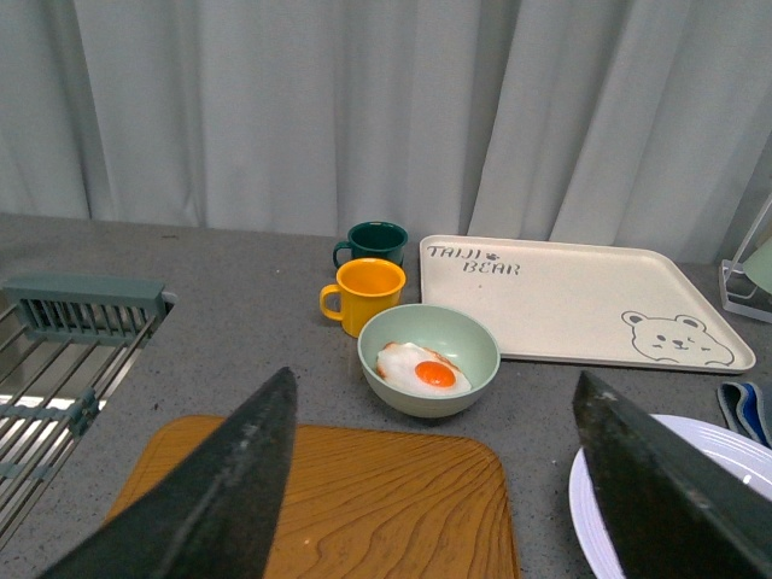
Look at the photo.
the plate at [743, 457] forward separation from fingertips along the tool axis: 195 mm
the wooden board at [381, 503] L/R of the gripper: left
forward gap from the gripper tips along the tool axis to the wooden board at [381, 503]: 155 mm
